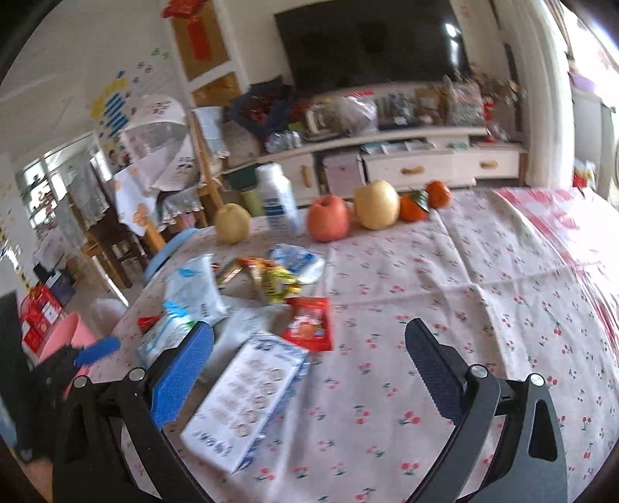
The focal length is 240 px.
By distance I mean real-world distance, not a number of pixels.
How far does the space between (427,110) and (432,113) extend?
4.3 centimetres

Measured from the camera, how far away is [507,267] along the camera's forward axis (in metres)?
0.237

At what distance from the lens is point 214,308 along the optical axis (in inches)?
10.73

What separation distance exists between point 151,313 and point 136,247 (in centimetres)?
129.1

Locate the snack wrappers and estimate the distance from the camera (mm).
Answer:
(310, 323), 247 mm

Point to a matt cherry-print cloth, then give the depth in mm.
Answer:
(445, 294), 242 mm

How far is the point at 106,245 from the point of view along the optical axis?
4.125ft

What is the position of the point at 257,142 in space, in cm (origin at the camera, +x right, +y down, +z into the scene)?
(-36.1, -76.4, 144.9)

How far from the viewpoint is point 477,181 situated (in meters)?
1.228

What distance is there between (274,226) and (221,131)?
1.349 meters

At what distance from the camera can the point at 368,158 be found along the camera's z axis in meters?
1.265

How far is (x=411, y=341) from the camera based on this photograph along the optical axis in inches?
3.93

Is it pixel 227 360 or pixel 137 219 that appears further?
pixel 137 219

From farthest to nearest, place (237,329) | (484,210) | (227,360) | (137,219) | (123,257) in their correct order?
(123,257) → (137,219) → (484,210) → (237,329) → (227,360)

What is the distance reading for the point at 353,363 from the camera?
0.692 ft

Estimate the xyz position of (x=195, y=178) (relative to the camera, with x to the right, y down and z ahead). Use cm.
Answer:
(-76.4, -50.7, 137.6)

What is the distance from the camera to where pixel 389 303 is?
0.259 m

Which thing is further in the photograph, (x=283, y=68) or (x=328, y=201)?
(x=283, y=68)

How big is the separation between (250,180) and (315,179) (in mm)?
473
